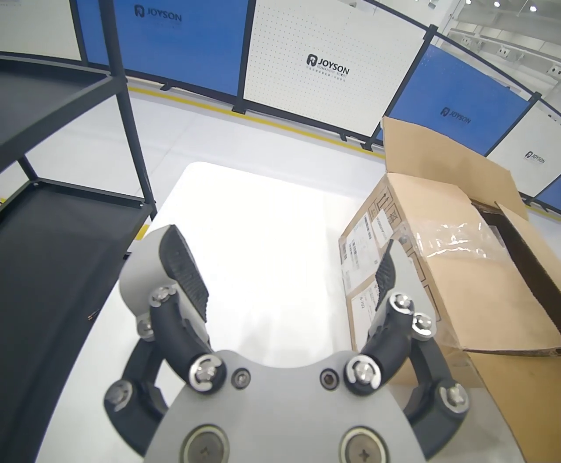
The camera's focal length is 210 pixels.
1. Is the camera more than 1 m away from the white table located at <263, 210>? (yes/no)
no
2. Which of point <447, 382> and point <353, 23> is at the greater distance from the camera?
point <353, 23>
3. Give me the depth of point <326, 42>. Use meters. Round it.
1.7
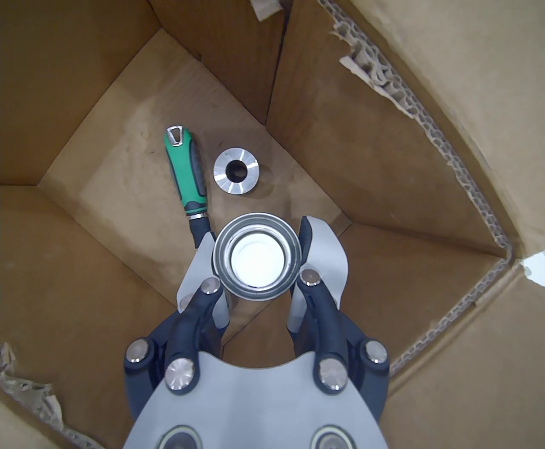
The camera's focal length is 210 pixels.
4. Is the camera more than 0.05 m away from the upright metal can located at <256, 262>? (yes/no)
yes
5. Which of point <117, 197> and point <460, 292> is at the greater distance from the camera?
point <117, 197>
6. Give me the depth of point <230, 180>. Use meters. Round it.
0.2
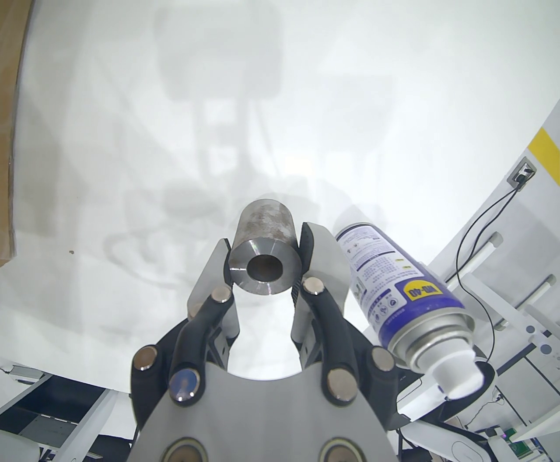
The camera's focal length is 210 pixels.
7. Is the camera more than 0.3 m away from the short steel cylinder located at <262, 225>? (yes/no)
no
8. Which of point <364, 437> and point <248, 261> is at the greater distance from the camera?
point <248, 261>
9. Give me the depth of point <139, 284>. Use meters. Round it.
0.2
